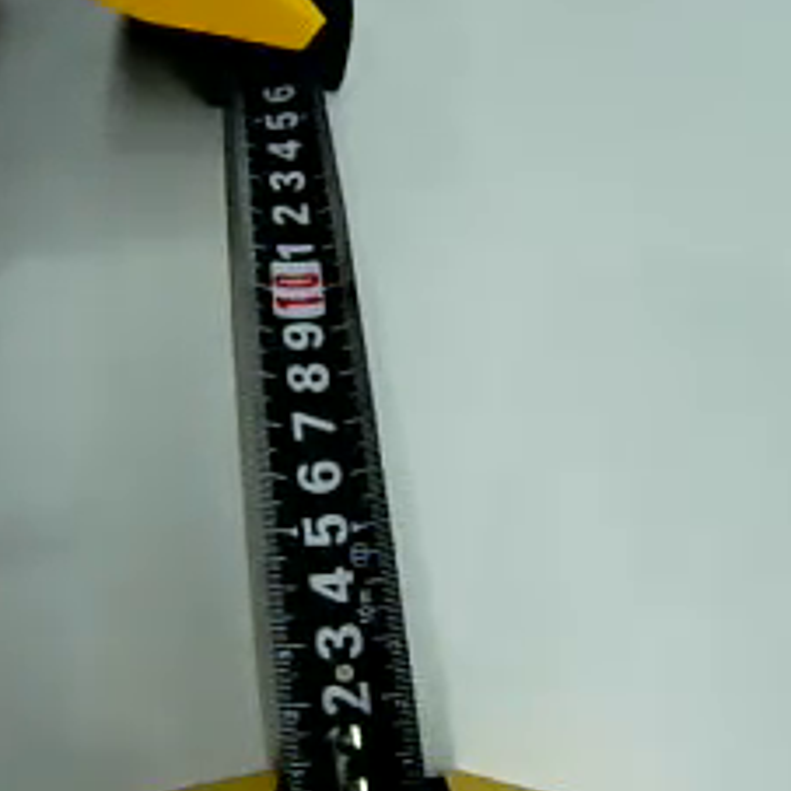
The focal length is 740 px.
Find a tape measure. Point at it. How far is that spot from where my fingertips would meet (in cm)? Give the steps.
Where the fingertips would meet: at (387, 744), depth: about 12.5 cm
Tape measure: at (348, 743), depth: about 10.7 cm
Ahead = object depth - fingertip depth = 10.7 - 12.5 = -1.8 cm
Right of the fingertips: about -0.7 cm
Down from the fingertips: about -0.9 cm
Straight-line distance = sqrt(ahead^2 + right^2 + down^2) = sqrt((-1.8)^2 + (-0.7)^2 + (-0.9)^2) = 2.1 cm
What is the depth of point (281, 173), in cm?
15.2
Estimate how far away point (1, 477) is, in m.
0.15
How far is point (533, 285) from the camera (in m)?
0.17
